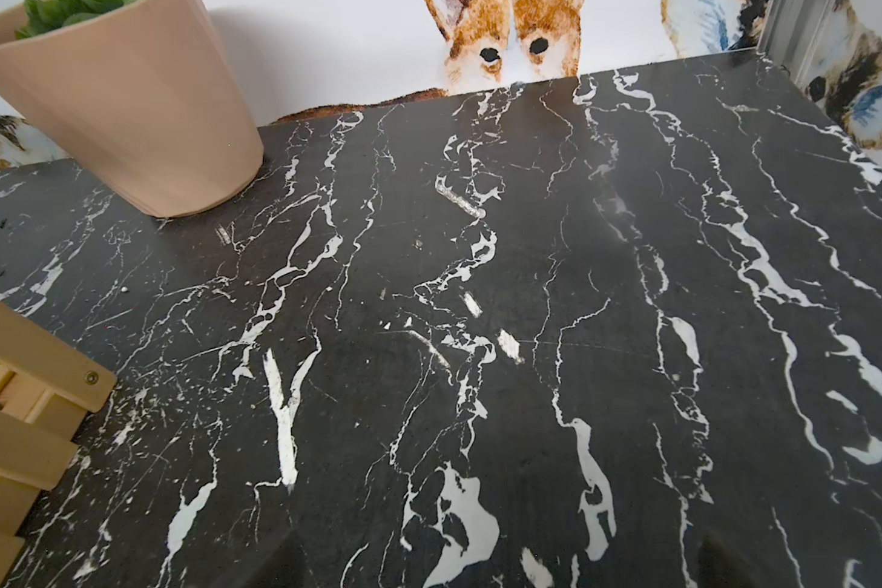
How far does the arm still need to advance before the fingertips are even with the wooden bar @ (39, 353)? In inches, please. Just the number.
4.1
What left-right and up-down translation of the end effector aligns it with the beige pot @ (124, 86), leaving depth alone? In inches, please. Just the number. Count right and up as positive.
-9.0, 3.7
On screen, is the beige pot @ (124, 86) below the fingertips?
no
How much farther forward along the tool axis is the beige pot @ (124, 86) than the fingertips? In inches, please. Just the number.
8.4
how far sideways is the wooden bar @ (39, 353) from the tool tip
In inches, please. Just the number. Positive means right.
-8.9
